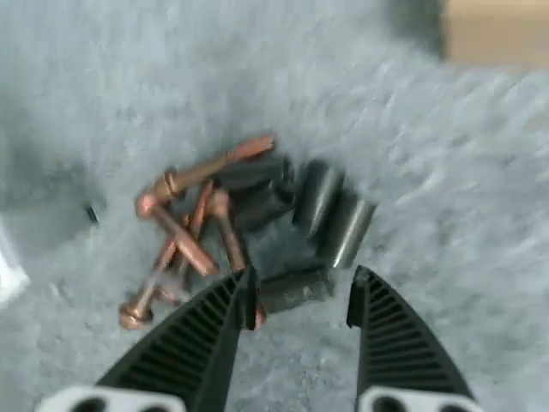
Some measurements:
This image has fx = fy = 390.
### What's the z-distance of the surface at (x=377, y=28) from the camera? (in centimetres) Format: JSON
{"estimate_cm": 19.6}

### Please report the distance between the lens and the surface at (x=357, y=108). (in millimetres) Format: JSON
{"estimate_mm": 194}

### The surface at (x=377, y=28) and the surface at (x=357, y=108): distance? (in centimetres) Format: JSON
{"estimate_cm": 4.2}

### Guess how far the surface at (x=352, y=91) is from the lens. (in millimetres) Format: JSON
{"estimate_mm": 196}

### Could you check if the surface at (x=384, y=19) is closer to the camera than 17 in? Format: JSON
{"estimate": true}

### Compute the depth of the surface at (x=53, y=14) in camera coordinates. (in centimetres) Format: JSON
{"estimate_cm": 31.0}

